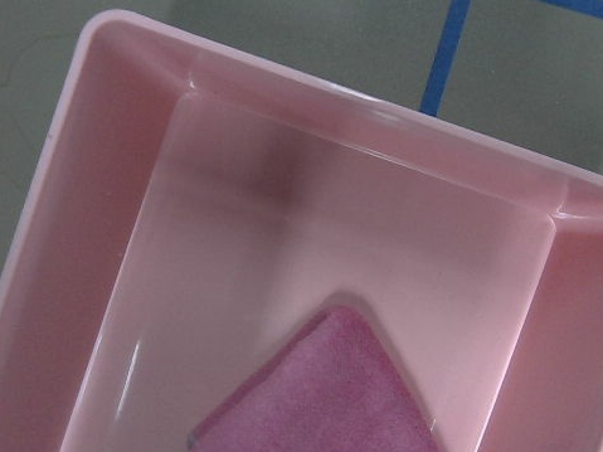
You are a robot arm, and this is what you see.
the pink bin @ (371, 108) distance to camera:
22 cm
pixel (292, 23) z-depth:
32 cm
the pink cloth @ (322, 424) distance from viewpoint:
29 cm
Euclidean distance the pink cloth @ (322, 424) to the pink bin @ (371, 108):
16 cm
